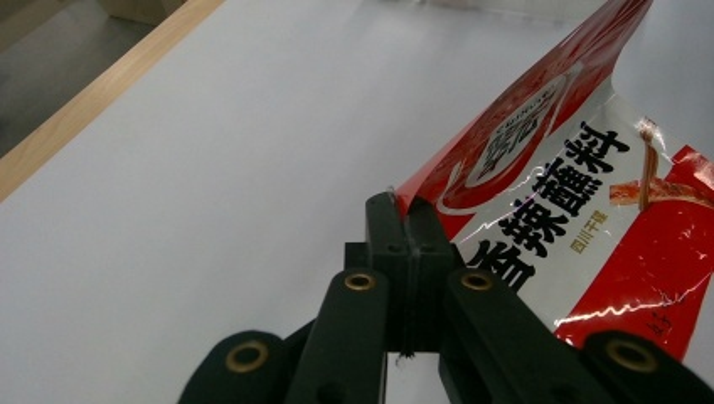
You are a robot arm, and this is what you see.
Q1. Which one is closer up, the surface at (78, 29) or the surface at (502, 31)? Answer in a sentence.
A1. Looking at the surface at (78, 29) and the surface at (502, 31), the camera sits closer to the surface at (502, 31).

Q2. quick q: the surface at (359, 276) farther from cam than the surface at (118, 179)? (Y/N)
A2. N

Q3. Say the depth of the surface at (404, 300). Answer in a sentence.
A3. The distance from the camera to the surface at (404, 300) is 82 mm.

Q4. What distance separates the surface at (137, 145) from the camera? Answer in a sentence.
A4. From where the picture was taken, the surface at (137, 145) is about 301 mm away.

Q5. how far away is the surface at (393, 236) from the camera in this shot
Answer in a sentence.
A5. The z-distance from the camera to the surface at (393, 236) is 89 mm.

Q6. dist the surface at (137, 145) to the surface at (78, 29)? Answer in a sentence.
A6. A string stretched from the surface at (137, 145) to the surface at (78, 29) would measure 1930 mm.

